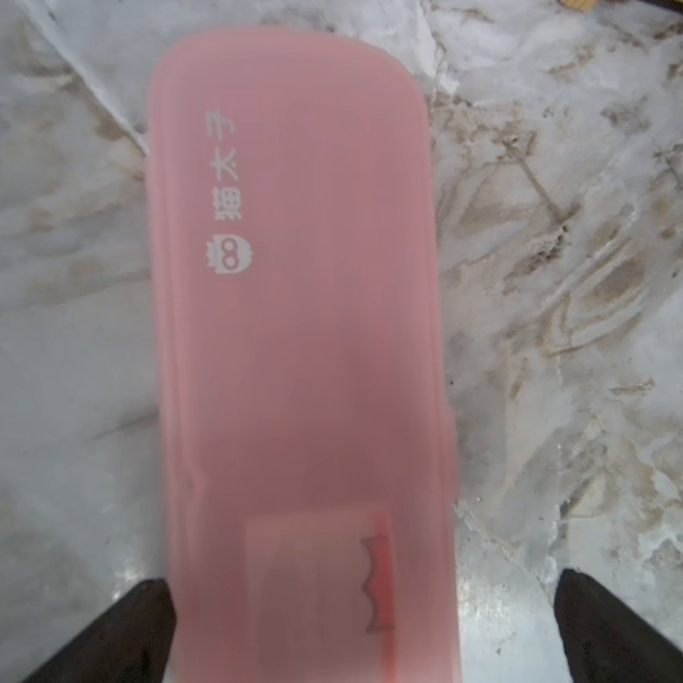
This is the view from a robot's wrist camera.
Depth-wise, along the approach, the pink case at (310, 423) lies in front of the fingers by 0.023 m.
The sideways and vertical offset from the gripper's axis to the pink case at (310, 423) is 0.014 m left and 0.030 m up.
